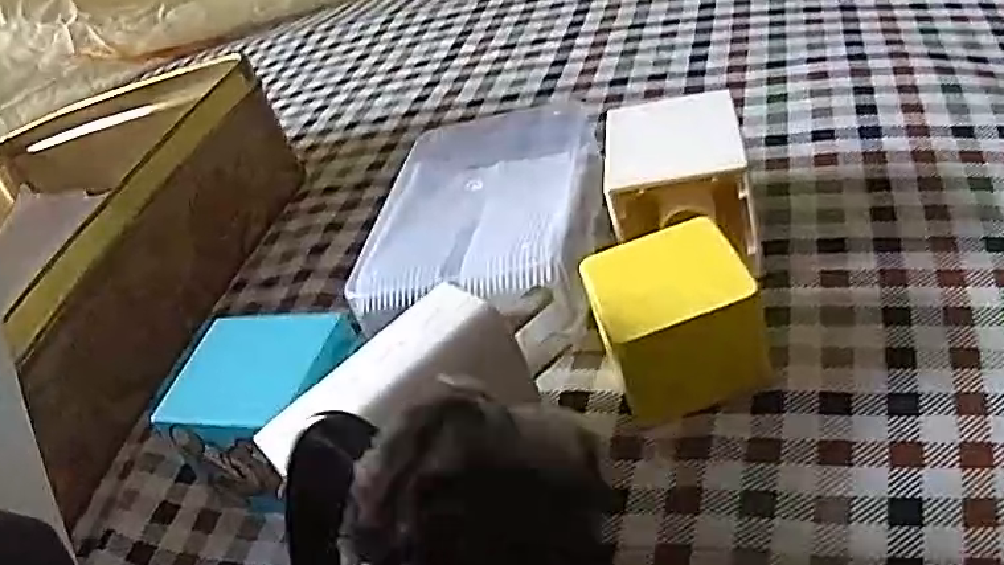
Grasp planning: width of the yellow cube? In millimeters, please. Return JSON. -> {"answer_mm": 30}
